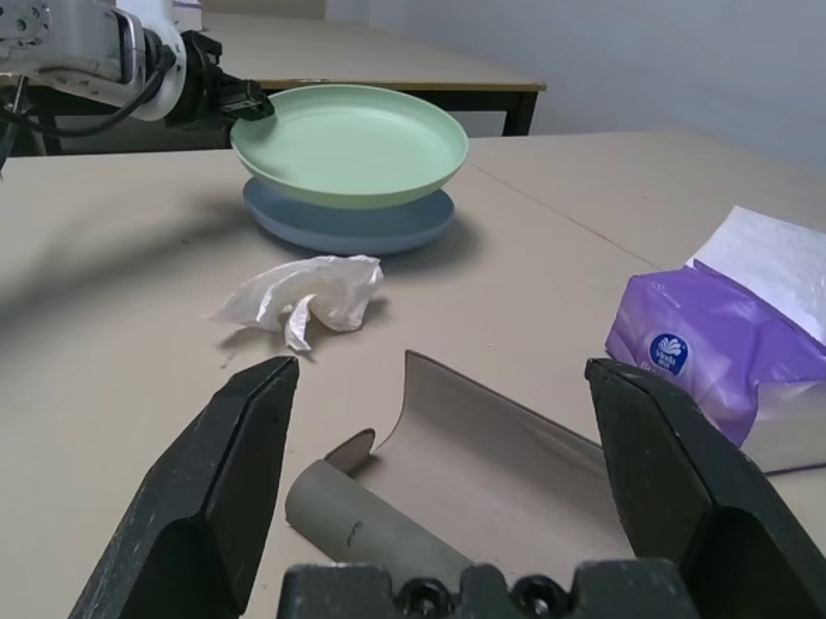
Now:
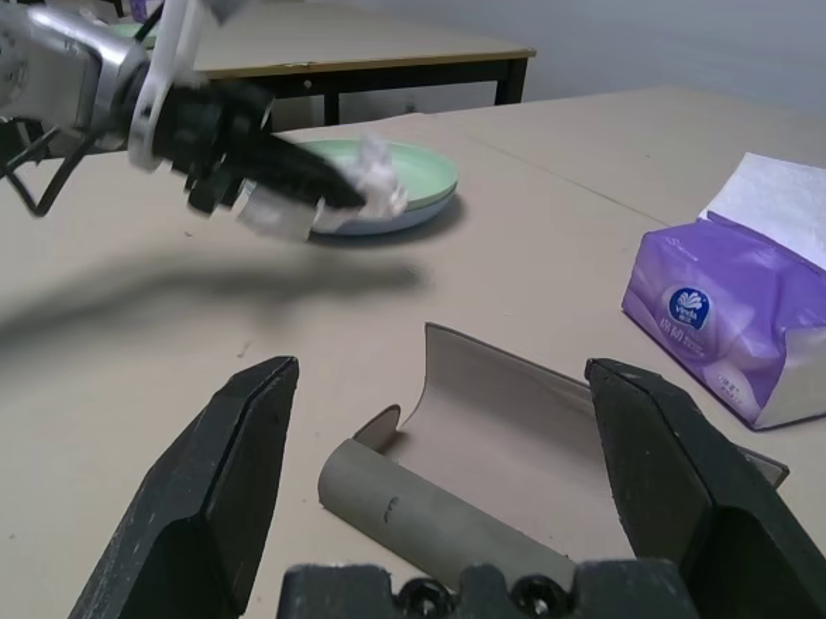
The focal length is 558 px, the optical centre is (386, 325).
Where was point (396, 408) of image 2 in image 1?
[371, 432]
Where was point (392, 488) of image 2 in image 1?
[358, 512]
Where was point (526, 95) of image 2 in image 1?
[534, 128]
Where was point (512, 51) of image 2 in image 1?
[523, 84]
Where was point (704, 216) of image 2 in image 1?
[690, 264]
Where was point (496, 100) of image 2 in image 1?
[504, 131]
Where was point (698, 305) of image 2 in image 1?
[677, 351]
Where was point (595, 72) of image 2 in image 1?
[602, 111]
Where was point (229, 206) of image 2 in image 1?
moved
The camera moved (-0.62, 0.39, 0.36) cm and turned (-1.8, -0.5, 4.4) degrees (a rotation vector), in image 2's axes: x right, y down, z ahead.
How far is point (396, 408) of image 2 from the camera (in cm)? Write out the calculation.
Same point in image 1: (371, 432)
Lens distortion: small
Without the rotation = (371, 432) rotated by (1.8, 0.5, -4.4) degrees = (383, 415)
Disparity in x = 383 - 396 = -13 px
Pixels from centre = 383 - 386 = -3 px
Depth = (focal length * move right - pixels from centre * move ahead) / disparity = (558 * (-0.62) - (-3) * 0.36) / (-13) = (-345.96 - (-1.08)) / (-13) = -344.88 / (-13) = 26.5 cm
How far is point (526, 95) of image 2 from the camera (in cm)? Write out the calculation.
Same point in image 1: (534, 128)
Lens distortion: small
Without the rotation = (534, 128) rotated by (1.8, 0.5, -4.4) degrees = (525, 96)
Disparity in x = 525 - 526 = -1 px, too small to triangulate
Estimated depth ≈ 185.7 cm
